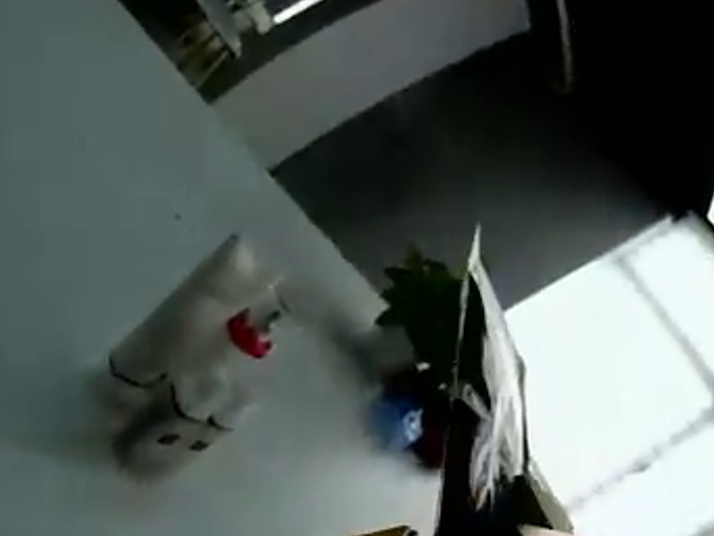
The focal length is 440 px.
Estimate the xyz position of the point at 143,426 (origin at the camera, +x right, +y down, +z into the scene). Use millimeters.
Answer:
(-156, 101, 270)

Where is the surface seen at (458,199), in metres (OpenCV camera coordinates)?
(0.663, -0.472, 2.895)

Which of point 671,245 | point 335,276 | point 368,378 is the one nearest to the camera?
point 368,378

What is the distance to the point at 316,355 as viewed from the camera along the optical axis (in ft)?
2.58

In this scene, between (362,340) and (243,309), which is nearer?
(243,309)

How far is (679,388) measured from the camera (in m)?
1.76

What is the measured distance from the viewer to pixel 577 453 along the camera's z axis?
187.3 centimetres

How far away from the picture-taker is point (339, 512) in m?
0.50

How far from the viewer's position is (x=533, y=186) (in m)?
2.72

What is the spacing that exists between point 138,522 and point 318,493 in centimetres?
28.3

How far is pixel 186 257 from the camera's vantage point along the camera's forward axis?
1.856ft

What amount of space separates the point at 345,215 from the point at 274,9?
12.535 feet

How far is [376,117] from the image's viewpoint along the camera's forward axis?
11.720 feet

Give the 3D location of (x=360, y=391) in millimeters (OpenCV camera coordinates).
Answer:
(3, 251, 884)

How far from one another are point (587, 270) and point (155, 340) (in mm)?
2516

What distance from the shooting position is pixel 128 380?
296mm

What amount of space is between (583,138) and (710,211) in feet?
3.74

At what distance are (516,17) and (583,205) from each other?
1.42 meters

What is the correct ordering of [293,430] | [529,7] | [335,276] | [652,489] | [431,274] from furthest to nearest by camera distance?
1. [529,7]
2. [652,489]
3. [335,276]
4. [431,274]
5. [293,430]

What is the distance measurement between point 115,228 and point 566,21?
301.0cm

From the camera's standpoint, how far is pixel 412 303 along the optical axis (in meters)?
1.01

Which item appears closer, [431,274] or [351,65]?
[431,274]

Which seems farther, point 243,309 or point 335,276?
point 335,276
